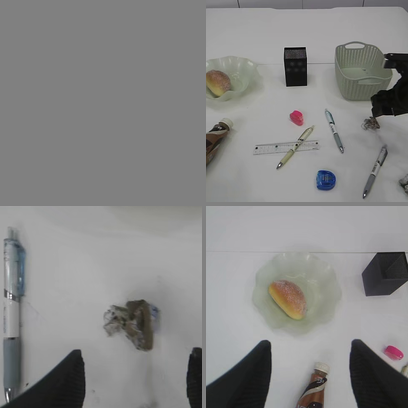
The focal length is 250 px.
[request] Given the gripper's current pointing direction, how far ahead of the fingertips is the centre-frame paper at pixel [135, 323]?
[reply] 5cm.
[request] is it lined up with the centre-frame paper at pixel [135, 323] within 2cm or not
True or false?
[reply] True.
